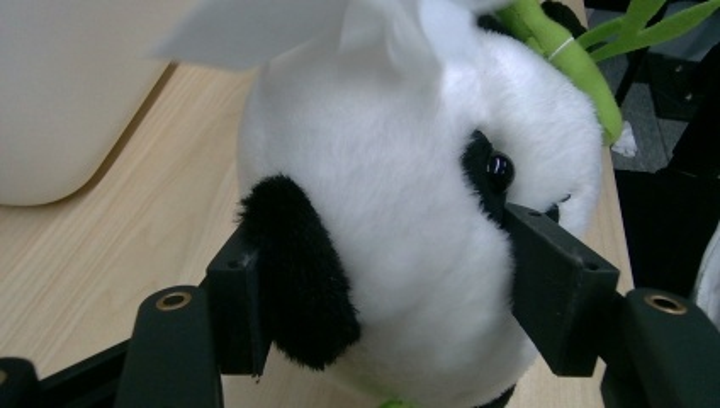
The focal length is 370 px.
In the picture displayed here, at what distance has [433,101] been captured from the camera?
0.088m

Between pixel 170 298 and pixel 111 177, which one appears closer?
pixel 170 298

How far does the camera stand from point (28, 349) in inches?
6.89

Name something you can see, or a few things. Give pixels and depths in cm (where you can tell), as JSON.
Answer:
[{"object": "wipe", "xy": [281, 29]}, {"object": "green bamboo sprig", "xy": [569, 60], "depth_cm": 11.8}]

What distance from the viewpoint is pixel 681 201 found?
0.327m

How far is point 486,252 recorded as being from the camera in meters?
0.076

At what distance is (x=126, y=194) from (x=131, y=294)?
2.68 inches

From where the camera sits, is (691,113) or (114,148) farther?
(691,113)

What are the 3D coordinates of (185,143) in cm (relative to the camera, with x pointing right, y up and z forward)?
(-11.5, 4.0, 24.5)

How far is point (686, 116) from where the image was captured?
1.093 m

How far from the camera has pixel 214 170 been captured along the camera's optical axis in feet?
0.760

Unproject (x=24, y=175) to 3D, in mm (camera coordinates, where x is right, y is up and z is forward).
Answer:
(-175, 14, 191)

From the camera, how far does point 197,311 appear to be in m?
0.061

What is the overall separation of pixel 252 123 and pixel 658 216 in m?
0.370

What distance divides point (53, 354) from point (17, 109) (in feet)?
0.387

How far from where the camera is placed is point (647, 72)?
1221mm

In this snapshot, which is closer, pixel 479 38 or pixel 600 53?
pixel 479 38

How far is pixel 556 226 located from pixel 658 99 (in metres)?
1.431
